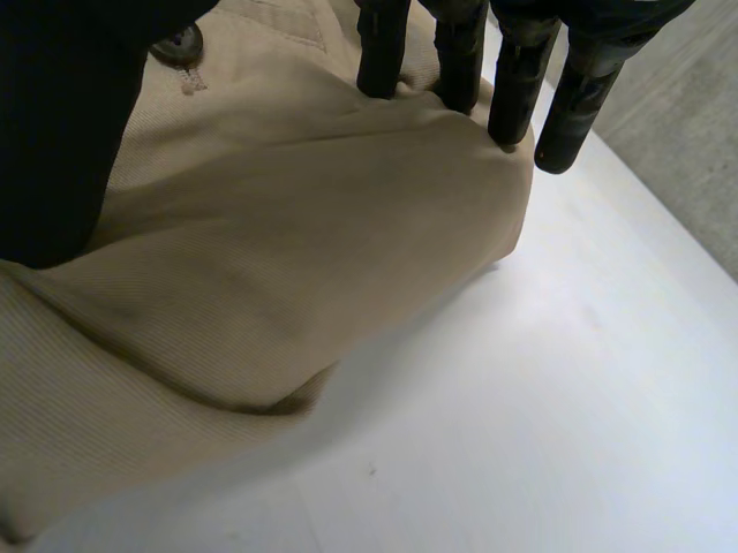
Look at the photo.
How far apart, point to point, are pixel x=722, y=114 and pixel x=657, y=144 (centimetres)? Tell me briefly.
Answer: roughly 6.2 centimetres
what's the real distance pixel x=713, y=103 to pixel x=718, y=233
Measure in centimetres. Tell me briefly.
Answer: Estimated: 13.8 centimetres.
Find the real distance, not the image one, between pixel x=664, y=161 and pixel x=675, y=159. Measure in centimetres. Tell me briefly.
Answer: Roughly 1.0 centimetres in a straight line.
